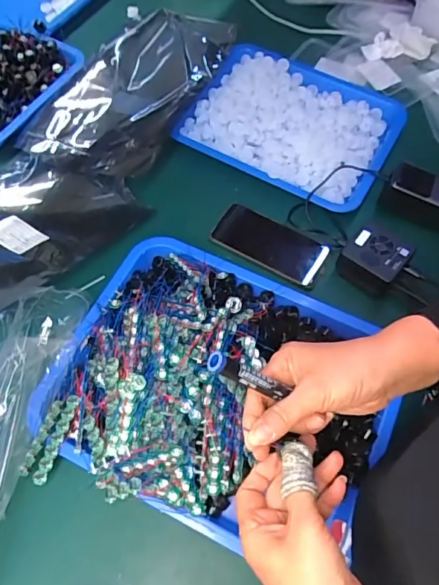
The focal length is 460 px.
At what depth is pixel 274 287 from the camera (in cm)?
59.7

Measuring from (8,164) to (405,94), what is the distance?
2.182 feet

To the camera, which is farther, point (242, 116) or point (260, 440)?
point (242, 116)

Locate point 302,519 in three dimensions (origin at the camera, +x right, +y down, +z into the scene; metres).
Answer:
(0.055, 0.151, 0.303)

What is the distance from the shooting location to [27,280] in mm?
565

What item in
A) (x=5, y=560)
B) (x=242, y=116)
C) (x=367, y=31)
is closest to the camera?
(x=5, y=560)

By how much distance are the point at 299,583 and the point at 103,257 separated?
47.3 cm

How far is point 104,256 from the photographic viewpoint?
64.0cm

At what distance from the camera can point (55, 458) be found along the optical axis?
1.624 ft

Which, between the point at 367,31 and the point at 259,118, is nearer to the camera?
the point at 259,118

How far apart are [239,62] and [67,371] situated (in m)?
0.588

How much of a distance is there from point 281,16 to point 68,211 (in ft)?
1.711

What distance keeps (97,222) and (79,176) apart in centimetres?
8.6

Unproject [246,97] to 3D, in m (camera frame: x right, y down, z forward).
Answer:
(0.044, -0.314, 0.734)

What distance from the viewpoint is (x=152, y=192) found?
673mm

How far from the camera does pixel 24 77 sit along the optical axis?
0.733 meters

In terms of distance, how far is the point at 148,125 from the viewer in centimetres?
69.9

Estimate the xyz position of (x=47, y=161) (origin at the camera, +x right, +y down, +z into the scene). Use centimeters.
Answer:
(-26.6, -20.4, 70.7)

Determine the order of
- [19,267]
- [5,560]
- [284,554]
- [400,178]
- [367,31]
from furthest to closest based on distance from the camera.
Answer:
[367,31]
[400,178]
[19,267]
[5,560]
[284,554]

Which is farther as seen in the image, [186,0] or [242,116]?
[186,0]

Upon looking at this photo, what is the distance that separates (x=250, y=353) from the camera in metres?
0.528

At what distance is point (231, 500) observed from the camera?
0.495m

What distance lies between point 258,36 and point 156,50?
19.8 centimetres
